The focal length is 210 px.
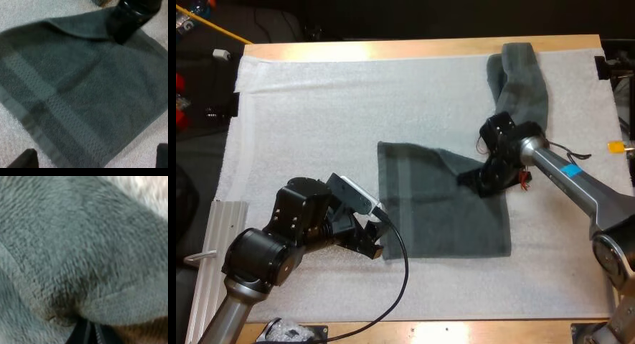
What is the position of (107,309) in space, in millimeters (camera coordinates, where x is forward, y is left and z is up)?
(114, -12, -27)

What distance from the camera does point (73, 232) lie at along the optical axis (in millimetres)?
110

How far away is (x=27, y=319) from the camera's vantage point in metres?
0.13

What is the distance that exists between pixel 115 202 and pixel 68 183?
0.03m

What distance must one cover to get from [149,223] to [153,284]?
0.103 ft

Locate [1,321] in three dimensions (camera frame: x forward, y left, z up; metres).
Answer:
(0.136, 0.053, -0.040)

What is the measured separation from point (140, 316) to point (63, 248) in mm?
55

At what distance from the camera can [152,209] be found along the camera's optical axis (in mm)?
105

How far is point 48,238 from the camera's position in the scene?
11.4 centimetres

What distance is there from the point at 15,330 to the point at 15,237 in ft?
0.20

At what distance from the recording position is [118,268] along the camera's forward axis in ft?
0.36

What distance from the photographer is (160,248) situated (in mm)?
109

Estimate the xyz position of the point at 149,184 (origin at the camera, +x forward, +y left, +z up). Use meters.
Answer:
(0.101, -0.030, 0.035)

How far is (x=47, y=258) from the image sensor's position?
0.377ft

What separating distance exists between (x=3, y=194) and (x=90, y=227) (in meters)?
0.05

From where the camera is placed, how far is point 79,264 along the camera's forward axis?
0.11 metres

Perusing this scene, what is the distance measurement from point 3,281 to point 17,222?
0.04 metres

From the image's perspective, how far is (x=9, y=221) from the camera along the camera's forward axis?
0.12m
